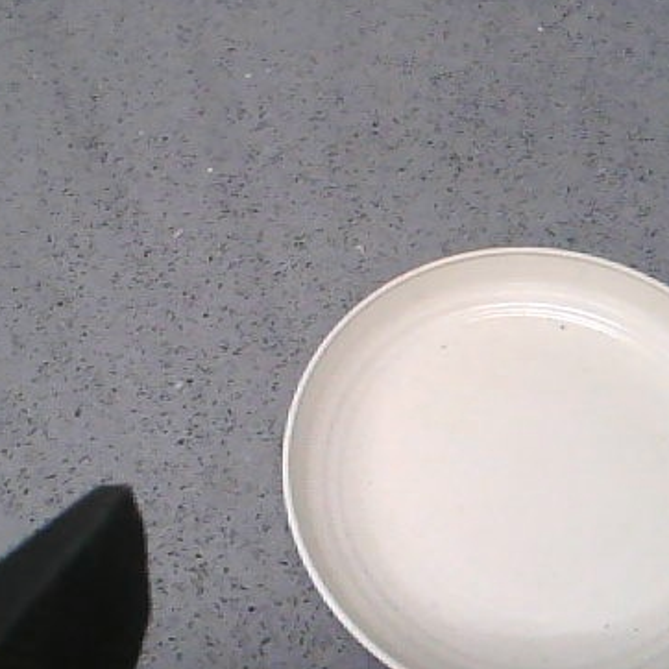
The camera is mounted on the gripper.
In 3D, how far are the fingertips from the white plate at (x=516, y=429)? No need to be exact. Tell me briefly. -> Around 26 cm, I'd say.
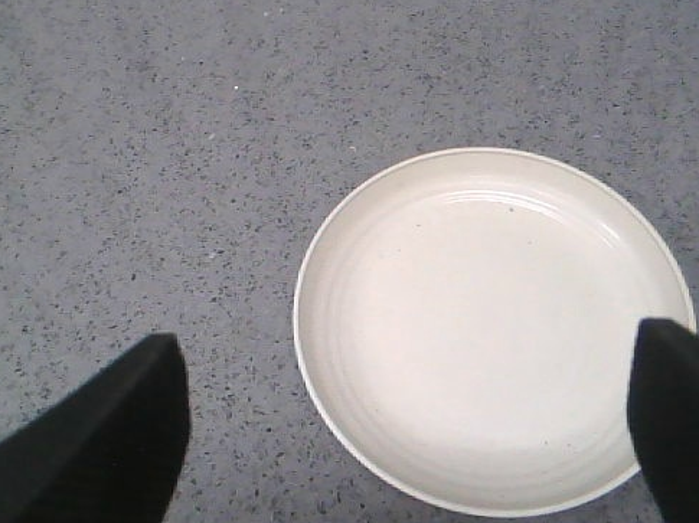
In 3D, how far are the fingertips from the white plate at (x=476, y=288)? No need to be exact. Tell me briefly. -> Around 26 cm, I'd say.
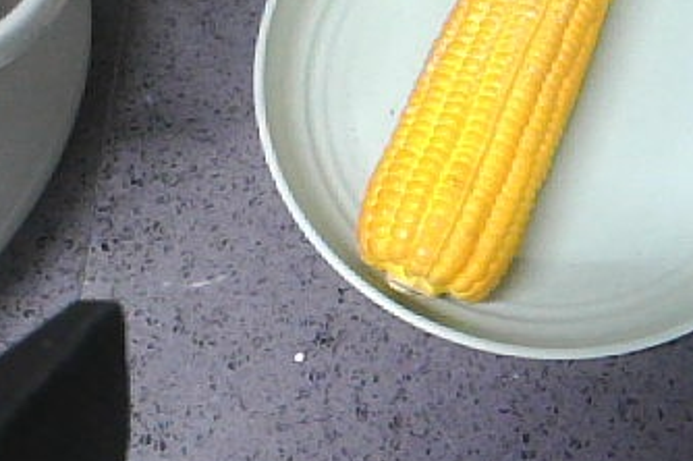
In 3D, how far are the fingertips from the taller cob at (x=467, y=160)? No need to be exact. Tell me briefly. -> Around 19 cm, I'd say.
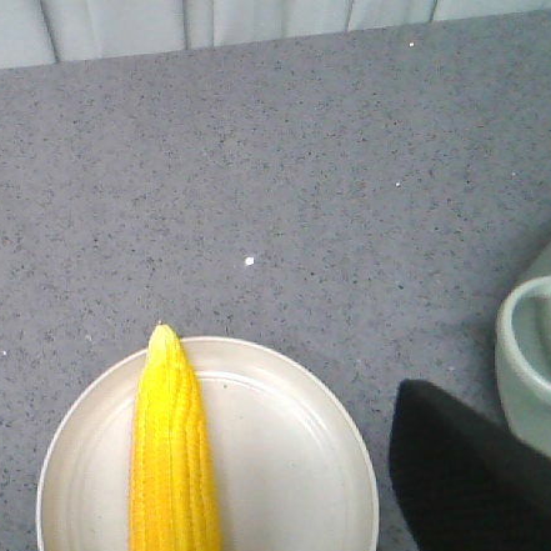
In 3D, how far are the fingertips from the corn at (x=174, y=527)? No need to be exact. Tell me briefly. -> Around 24 cm, I'd say.
